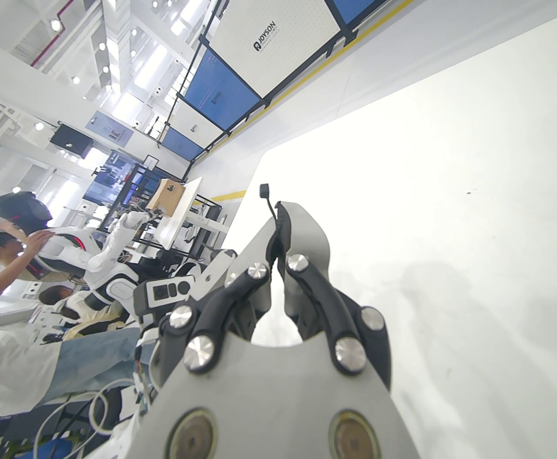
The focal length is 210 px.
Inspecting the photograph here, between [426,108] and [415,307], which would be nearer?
[415,307]

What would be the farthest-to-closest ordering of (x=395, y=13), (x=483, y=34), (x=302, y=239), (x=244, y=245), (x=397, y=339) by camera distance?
(x=395, y=13) → (x=483, y=34) → (x=244, y=245) → (x=397, y=339) → (x=302, y=239)

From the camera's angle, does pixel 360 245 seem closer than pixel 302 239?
No

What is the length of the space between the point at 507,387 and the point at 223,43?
3.284 metres

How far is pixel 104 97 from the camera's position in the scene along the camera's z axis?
175.60 inches

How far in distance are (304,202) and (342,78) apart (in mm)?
1821

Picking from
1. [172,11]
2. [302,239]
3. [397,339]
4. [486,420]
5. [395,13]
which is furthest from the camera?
[172,11]

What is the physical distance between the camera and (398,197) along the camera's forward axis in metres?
0.274

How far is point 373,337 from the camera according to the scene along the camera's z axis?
67mm

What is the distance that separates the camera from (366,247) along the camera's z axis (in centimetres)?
27.8

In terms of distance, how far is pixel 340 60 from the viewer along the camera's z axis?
1844 mm

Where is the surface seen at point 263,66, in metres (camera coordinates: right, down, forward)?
(-0.241, -1.914, 2.447)

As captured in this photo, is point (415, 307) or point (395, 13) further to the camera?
point (395, 13)

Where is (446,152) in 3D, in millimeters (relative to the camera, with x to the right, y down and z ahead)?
(210, -85, 252)

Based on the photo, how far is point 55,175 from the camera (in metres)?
4.180

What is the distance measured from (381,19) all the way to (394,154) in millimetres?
2137

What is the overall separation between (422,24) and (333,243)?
6.009 feet

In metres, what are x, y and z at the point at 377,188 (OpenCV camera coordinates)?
(0.147, -0.047, 0.304)

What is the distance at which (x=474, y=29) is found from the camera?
3.309 ft

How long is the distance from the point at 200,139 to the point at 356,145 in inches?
183.49

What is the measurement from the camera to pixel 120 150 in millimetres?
4484

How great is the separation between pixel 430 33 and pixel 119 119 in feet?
18.707

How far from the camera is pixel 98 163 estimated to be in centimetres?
448.4
